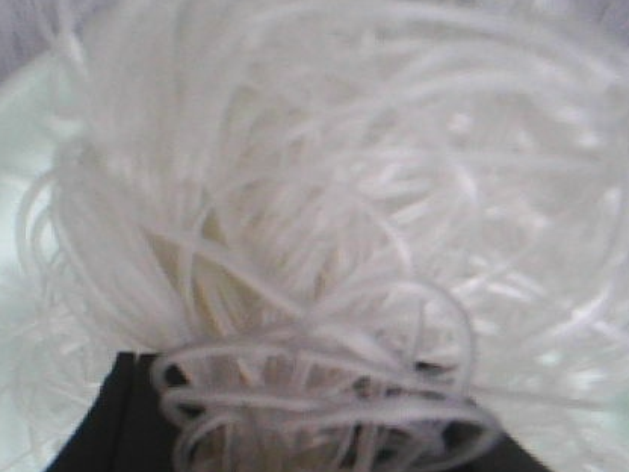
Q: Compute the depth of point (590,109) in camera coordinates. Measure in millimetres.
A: 176 mm or so.
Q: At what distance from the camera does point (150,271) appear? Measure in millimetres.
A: About 115 mm from the camera.
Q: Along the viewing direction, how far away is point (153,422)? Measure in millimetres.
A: Roughly 94 mm from the viewpoint.
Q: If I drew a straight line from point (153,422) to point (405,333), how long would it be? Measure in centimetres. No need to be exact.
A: I'd say 4 cm.
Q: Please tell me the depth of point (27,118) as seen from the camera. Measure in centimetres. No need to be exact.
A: Close to 17 cm.
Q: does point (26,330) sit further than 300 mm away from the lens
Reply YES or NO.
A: NO
